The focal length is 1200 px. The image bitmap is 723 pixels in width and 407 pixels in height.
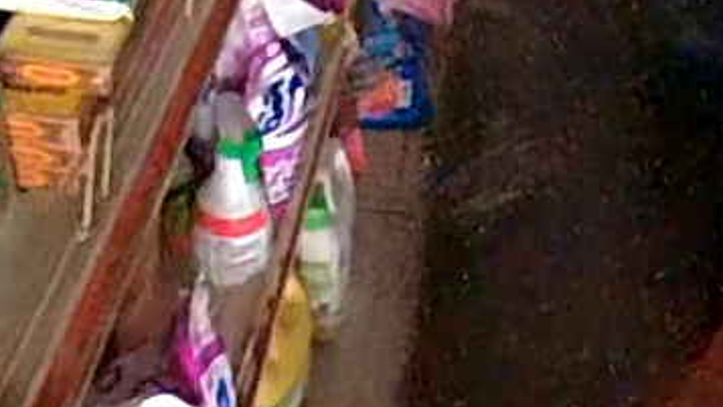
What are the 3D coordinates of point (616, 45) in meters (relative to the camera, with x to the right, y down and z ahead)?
(0.419, -0.260, 1.978)

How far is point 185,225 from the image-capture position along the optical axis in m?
1.075

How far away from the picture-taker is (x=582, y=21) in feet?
6.310

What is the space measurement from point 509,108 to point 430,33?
19.4cm

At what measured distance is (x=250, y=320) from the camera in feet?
3.708

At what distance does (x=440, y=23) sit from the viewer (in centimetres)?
176.3

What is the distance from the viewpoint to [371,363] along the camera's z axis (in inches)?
58.99

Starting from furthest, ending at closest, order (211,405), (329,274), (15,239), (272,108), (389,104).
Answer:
(389,104), (329,274), (272,108), (211,405), (15,239)

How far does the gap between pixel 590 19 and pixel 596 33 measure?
1.05 inches

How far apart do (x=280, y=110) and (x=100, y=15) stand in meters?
0.486

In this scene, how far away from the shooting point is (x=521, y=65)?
1.882 m

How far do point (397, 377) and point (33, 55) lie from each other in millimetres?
969

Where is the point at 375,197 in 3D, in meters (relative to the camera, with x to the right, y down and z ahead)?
(0.019, -0.009, 1.644)

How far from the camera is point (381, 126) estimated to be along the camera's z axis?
1.672m

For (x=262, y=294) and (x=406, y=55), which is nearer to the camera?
(x=262, y=294)

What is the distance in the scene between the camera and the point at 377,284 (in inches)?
62.23

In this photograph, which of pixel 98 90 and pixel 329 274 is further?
pixel 329 274

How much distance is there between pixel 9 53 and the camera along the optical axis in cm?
61.5

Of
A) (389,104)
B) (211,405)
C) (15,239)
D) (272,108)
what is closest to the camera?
(15,239)

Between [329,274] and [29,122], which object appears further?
[329,274]

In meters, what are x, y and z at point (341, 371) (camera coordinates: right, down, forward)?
(-0.025, 0.204, 1.492)

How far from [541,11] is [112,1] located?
1.362 metres

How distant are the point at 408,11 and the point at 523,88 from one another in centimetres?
26.9
